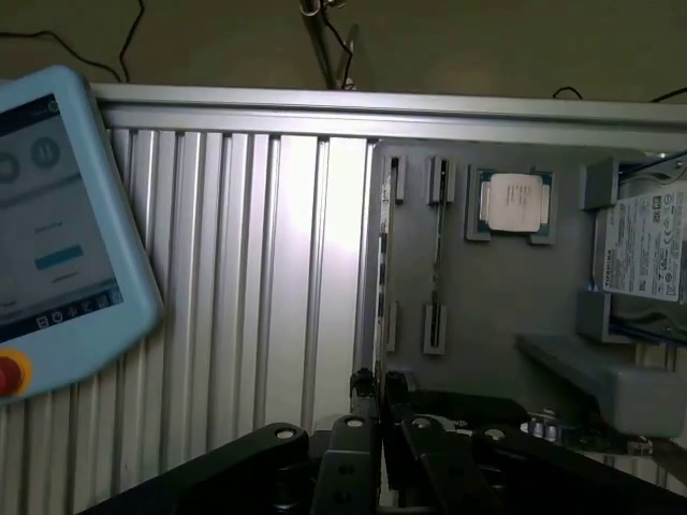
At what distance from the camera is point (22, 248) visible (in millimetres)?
320

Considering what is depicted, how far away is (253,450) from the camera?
0.092 metres

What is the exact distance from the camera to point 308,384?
34.1 cm

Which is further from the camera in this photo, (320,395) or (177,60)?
(177,60)

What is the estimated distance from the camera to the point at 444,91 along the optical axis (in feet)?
3.739

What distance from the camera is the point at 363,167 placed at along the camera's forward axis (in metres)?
0.336

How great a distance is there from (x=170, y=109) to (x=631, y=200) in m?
0.347

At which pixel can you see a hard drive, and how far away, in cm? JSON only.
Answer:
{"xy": [645, 252], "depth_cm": 25.1}

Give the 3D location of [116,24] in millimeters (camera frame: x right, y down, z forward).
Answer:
(-664, -699, 1225)

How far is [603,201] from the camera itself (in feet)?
0.957

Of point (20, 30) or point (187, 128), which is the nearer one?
point (187, 128)

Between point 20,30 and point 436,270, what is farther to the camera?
point 20,30

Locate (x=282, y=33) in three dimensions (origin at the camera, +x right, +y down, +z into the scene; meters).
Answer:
(-0.170, -0.650, 1.192)

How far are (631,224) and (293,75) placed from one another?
1.100 meters

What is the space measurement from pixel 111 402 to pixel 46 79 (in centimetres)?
25.6

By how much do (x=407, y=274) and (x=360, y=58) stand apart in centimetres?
100.4

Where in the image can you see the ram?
(378, 322)

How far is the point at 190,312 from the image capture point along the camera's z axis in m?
0.345

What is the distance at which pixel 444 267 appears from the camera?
323mm
